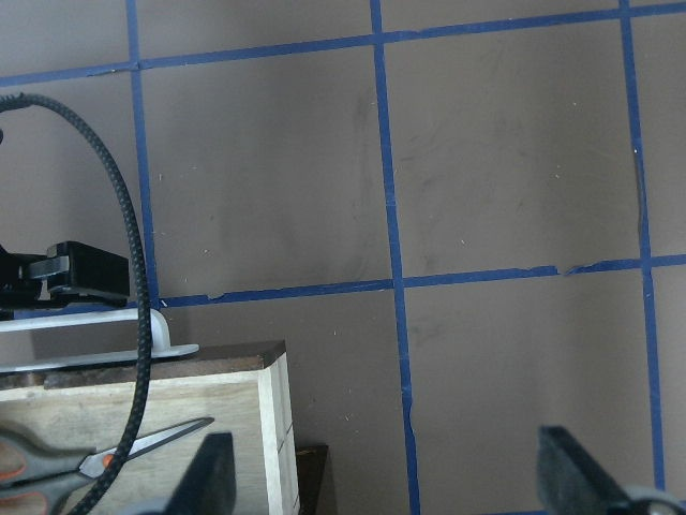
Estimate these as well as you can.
the handle located at x=36, y=461 L-R distance from jaws (centimeters; count right as positive) = -25.2
Camera frame vertical offset sign from the tool axis for the handle located at x=36, y=461 = down
viewer distance to the handle located at x=36, y=461 (centimeters) = 38.2
